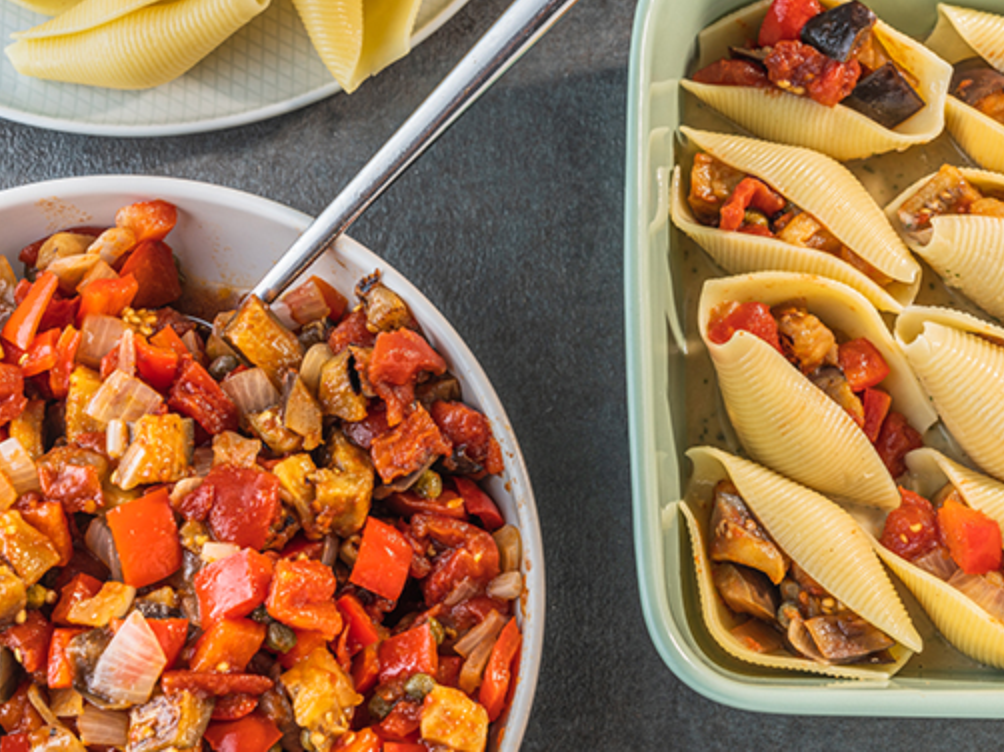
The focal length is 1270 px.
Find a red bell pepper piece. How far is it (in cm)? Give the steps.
Location: (501, 671)
Opposite edges: (491, 719), (515, 619)
Size in the image = sqrt((515 - 491)**2 + (719 - 619)**2) = 103 px
Actual size ~ 2.3 cm
Depth = focal length * actual size / size in the image = 1270 * 2.3 / 103 = 28.4 cm
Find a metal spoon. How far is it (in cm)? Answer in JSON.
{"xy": [445, 107], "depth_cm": 28.1}
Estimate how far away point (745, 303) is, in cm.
31.2
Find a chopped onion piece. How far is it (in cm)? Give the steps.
Location: (129, 665)
Opposite edges: (111, 705), (145, 619)
Size in the image = sqrt((145 - 111)**2 + (705 - 619)**2) = 92 px
Actual size ~ 1.9 cm
Depth = focal length * actual size / size in the image = 1270 * 1.9 / 92 = 26.2 cm
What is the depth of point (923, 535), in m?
0.309
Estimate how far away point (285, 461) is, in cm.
28.1
